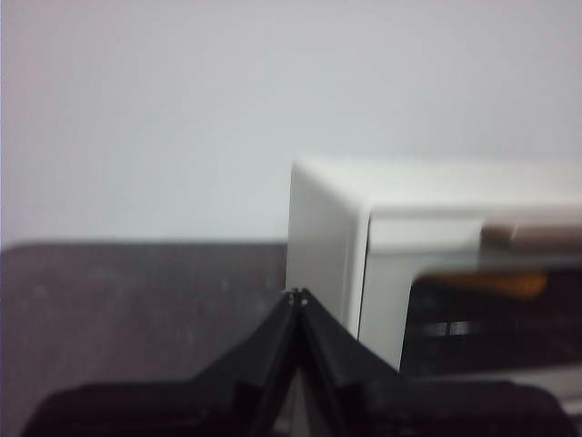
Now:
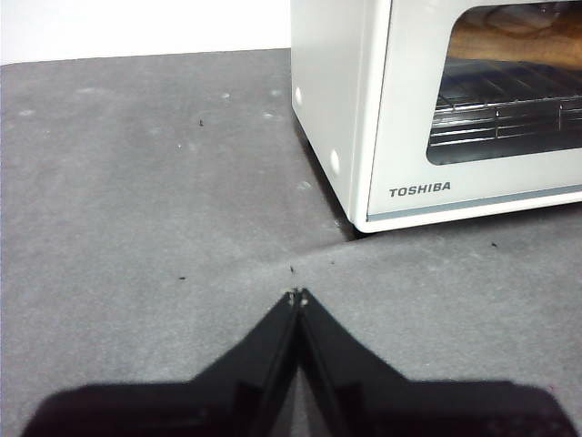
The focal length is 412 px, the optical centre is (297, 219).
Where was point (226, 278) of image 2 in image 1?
out of view
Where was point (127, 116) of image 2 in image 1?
[134, 300]
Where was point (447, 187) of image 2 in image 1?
hidden
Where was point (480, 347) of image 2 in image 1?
out of view
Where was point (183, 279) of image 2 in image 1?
out of view
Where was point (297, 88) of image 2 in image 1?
hidden
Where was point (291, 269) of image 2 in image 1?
out of view
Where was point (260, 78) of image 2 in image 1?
[256, 270]
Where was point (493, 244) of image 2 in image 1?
out of view
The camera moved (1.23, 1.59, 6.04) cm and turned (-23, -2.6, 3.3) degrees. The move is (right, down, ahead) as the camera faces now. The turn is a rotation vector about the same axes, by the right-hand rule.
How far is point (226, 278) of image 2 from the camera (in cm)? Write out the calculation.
Same point in image 1: out of view, so can't triangulate
Estimated depth ≈ 27.5 cm
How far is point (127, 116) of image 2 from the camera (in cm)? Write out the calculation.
Same point in image 1: (134, 300)
Lens distortion: small
Corrected for the turn = (134, 300) rotated by (23, 2.6, -3.3) degrees = (156, 141)
Parallax in x = 156 - 127 = 29 px
Pixels from centre = 156 - 297 = -141 px
Depth = (focal length × move right - pixels from centre × move ahead) / parallax = (412 × 1.23 - (-141) × 6.04) / 29 = (506.76 - (-851.64)) / 29 = 1358.4 / 29 = 46.8 cm
